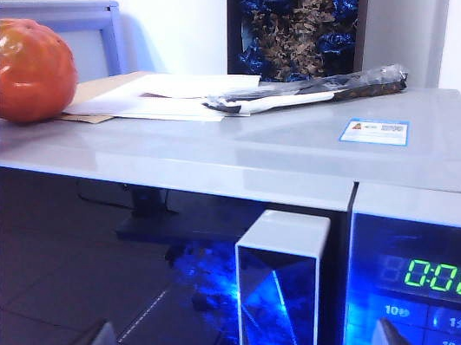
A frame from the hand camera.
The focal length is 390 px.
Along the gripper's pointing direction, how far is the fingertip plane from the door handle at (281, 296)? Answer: Roughly 5.4 cm.
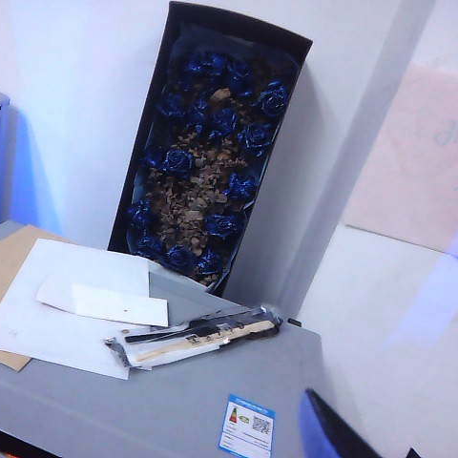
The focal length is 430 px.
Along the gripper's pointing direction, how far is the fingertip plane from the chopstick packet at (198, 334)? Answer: Roughly 27.6 cm.
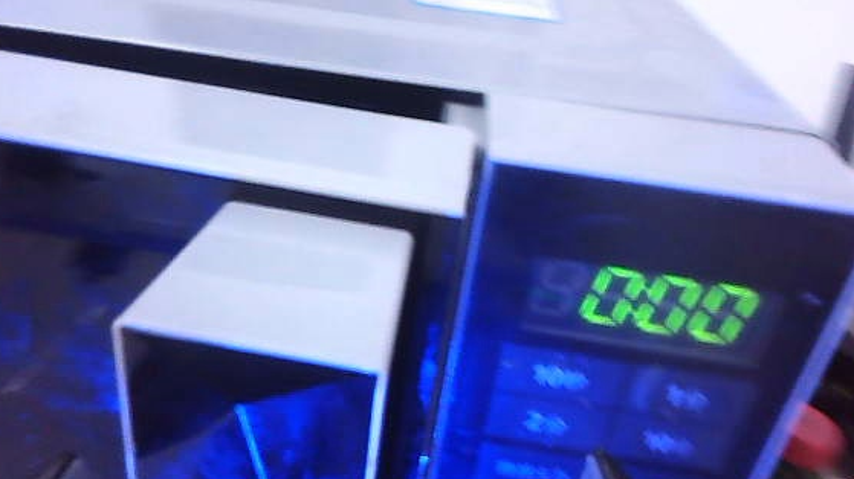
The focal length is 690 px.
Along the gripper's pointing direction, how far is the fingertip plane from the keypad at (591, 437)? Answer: Roughly 4.8 cm.
